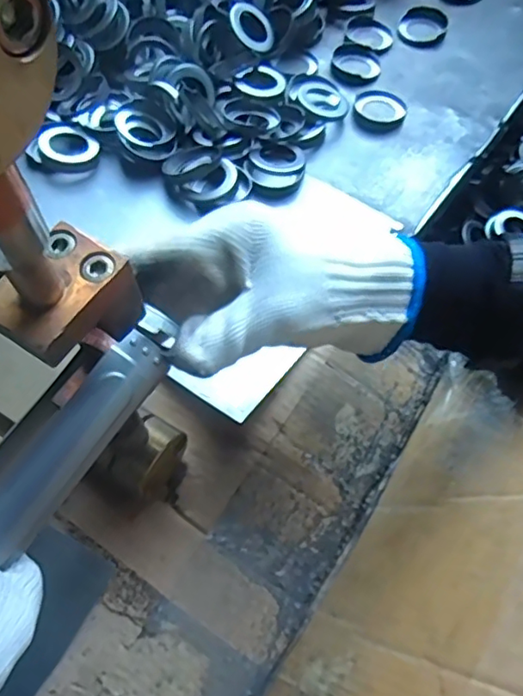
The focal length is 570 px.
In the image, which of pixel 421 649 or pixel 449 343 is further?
pixel 449 343

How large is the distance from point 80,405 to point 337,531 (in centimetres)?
22.1

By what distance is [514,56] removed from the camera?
639 millimetres

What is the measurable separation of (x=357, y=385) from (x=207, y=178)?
23.1cm

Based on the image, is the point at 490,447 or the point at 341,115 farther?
the point at 341,115

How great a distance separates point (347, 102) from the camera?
0.583 metres

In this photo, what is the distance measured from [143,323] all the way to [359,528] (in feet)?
0.754

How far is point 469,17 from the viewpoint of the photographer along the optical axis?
0.661 m

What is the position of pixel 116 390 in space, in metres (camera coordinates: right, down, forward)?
(-0.070, 0.021, 0.270)

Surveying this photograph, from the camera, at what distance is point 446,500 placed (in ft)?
1.129

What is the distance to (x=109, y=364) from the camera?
27.3cm

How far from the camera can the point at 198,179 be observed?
51.1 centimetres

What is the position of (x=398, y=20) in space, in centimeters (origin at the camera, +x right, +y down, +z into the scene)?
(15.2, -36.6, 65.7)

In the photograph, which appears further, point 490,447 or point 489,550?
point 490,447

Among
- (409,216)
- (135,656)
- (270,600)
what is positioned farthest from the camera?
(409,216)

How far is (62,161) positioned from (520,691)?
1.627 ft

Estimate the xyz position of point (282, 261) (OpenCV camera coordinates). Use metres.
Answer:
(0.010, -0.044, 0.291)

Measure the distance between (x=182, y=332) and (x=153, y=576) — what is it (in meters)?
0.182

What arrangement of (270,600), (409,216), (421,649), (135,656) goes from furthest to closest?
(409,216) → (270,600) → (135,656) → (421,649)

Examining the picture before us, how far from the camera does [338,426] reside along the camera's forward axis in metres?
0.427

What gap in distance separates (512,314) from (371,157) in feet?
0.957

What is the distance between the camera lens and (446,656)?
25.8cm

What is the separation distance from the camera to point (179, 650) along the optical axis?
35.0 centimetres
